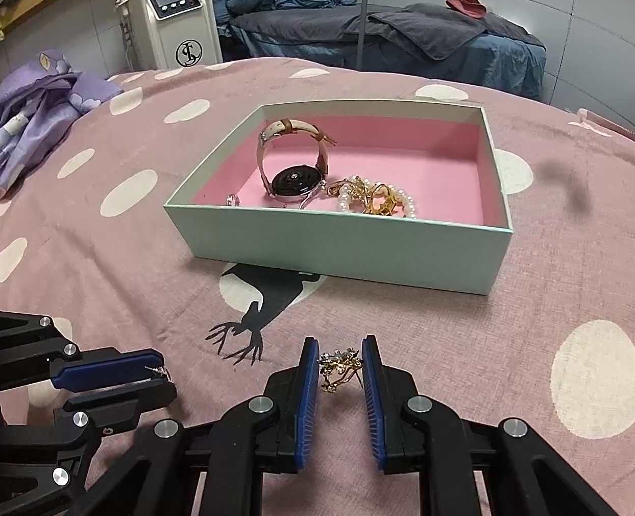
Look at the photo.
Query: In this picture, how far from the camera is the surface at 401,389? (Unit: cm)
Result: around 8.7cm
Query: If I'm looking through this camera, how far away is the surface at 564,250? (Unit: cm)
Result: around 15.8cm
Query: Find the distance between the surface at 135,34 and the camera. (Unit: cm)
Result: around 99.6cm
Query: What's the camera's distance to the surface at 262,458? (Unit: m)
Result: around 0.064m
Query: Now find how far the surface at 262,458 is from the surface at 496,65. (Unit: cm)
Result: around 92.0cm
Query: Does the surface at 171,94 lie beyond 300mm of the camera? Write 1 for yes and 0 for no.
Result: 1
